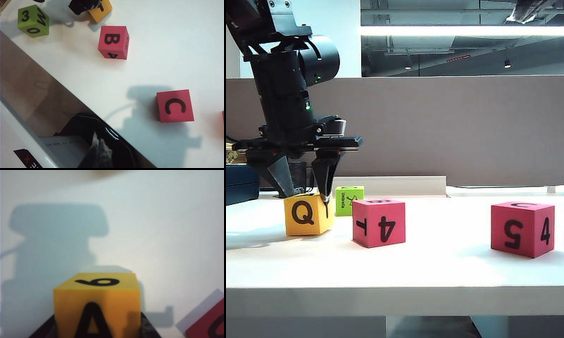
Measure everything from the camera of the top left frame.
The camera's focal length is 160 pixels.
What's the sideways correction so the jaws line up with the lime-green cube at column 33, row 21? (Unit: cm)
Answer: 18.1 to the left
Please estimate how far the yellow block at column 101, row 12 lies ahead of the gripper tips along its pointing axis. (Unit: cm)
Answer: 32.9
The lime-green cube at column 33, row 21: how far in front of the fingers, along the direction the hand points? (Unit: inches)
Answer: 12.5
